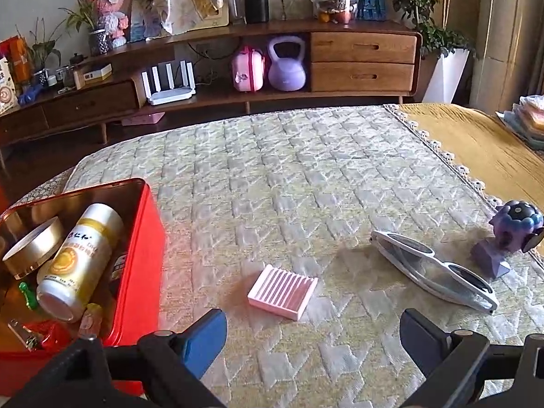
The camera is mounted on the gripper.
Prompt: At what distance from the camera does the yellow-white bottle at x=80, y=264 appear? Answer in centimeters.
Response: about 22.4 cm

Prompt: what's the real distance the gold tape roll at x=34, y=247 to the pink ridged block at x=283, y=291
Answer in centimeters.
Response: about 22.5 cm

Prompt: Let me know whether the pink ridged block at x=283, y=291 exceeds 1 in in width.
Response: yes

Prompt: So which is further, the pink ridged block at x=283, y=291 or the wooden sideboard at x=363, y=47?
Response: the wooden sideboard

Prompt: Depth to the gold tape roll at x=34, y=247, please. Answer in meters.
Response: about 0.229 m

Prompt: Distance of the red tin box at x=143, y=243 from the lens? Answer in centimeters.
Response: about 24.1 cm

